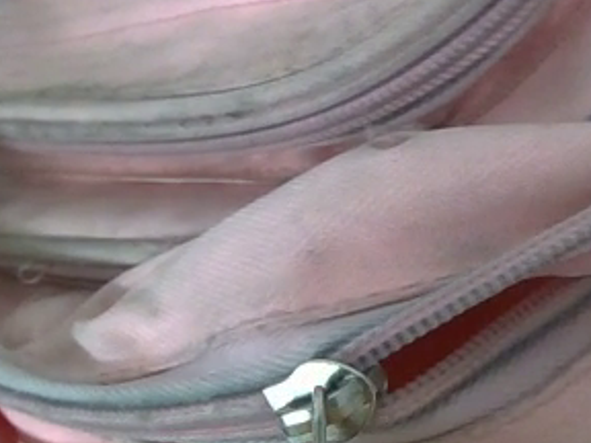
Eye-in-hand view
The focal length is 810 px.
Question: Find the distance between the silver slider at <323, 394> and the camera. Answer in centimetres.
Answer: 9.4 cm, roughly.

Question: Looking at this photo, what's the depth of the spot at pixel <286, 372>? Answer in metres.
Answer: About 0.101 m.

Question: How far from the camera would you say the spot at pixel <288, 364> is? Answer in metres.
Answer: Around 0.101 m.

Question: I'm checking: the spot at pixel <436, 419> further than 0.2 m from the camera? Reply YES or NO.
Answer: NO

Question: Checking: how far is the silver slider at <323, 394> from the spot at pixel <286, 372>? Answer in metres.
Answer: Around 0.008 m, point to point.

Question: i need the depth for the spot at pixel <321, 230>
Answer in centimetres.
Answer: It's roughly 10.3 cm from the lens.

